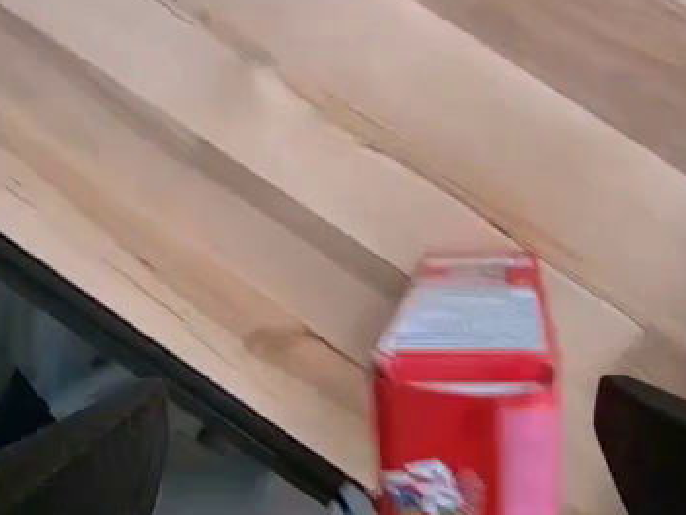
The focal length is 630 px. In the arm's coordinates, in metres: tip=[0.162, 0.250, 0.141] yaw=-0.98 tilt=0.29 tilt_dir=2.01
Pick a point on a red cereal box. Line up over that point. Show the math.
Red cereal box: at (466, 393)
Where the gripper would land: (468, 224)
Gap right in the picture: about 0.011 m
Gap up in the picture: about -0.012 m
Picture right, in the arm's axes = (cos(yaw), sin(yaw)) = (cos(-0.98), sin(-0.98)) = (0.557, -0.830)
Picture up, in the arm's axes = (-sin(yaw), cos(yaw)) = (0.830, 0.557)
Move = gap right * picture right + gap up * picture up = 0.011 * (0.557, -0.830) + (-0.012) * (0.830, 0.557) = (-0.004, -0.016) m
Goal = tip + move = (0.162, 0.250) + (-0.004, -0.016) = (0.158, 0.234) m
Distance to move = sqrt((-0.004)^2 + (-0.016)^2) = 0.016 m
Lined up to begin with (within 0.02 m)? 0.016 < 0.02, so yes
